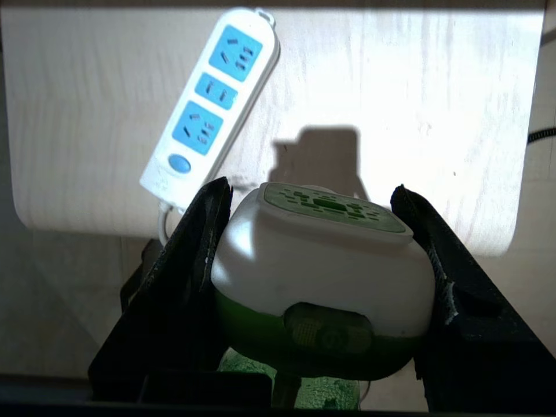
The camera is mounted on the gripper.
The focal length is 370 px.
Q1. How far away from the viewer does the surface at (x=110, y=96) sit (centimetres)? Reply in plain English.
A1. In camera coordinates, the surface at (x=110, y=96) has a depth of 34.4 centimetres.

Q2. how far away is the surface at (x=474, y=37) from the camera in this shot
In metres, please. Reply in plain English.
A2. The camera sees the surface at (x=474, y=37) at a depth of 0.293 metres.

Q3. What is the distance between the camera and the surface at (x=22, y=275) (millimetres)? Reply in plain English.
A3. From where the picture was taken, the surface at (x=22, y=275) is about 1221 millimetres away.

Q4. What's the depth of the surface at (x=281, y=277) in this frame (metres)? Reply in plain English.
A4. From the viewpoint of this photo, the surface at (x=281, y=277) is 0.074 metres away.

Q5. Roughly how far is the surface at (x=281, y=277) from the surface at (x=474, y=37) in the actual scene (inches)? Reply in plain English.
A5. The surface at (x=281, y=277) and the surface at (x=474, y=37) sit about 12.0 inches from each other.

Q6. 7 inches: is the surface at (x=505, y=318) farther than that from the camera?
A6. No

